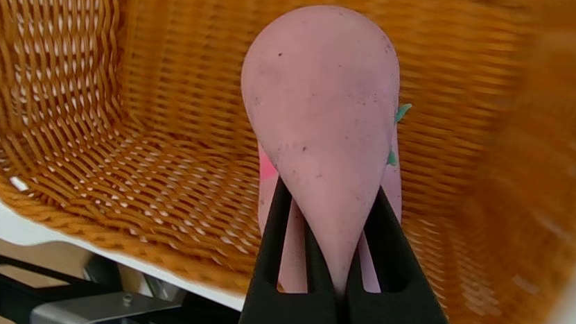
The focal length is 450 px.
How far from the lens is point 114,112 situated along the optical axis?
312 mm

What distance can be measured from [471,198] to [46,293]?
37.0cm

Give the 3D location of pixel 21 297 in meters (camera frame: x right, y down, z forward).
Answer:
(-0.244, 0.124, 0.398)

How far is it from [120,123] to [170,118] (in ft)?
0.121

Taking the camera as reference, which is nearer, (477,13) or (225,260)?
(225,260)

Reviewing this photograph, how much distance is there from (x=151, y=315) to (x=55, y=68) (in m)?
0.234

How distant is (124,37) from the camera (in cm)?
30.5

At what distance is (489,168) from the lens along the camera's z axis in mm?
269

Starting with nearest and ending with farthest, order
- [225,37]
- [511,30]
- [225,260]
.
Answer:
1. [225,260]
2. [511,30]
3. [225,37]

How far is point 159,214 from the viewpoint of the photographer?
24.2cm

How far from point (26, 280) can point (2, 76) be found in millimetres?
250

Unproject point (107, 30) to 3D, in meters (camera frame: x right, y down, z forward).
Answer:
(-0.119, -0.086, 0.293)

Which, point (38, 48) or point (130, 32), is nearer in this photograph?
point (38, 48)

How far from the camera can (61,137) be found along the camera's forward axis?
0.896 ft

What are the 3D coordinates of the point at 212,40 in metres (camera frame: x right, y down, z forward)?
(-0.050, -0.080, 0.295)

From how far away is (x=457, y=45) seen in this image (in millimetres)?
261

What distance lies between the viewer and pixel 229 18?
28.9cm

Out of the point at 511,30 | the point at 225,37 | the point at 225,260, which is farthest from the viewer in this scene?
the point at 225,37

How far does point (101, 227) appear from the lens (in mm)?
227

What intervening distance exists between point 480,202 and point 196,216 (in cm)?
16.8

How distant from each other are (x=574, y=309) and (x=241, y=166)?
0.780 ft

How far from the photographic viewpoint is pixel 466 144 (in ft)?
0.897

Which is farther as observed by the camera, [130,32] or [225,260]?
[130,32]
